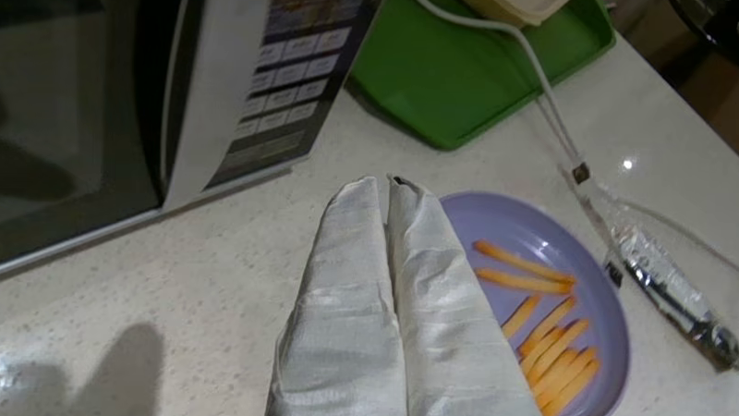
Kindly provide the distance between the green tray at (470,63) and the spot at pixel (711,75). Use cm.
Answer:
160.6 cm.
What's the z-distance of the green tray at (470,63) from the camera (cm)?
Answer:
62.5 cm.
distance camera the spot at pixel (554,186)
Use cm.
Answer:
57.9 cm.
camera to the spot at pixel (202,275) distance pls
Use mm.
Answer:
377 mm.
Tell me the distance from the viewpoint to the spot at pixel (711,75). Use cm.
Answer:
190.5 cm.
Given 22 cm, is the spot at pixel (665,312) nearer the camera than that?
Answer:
No.
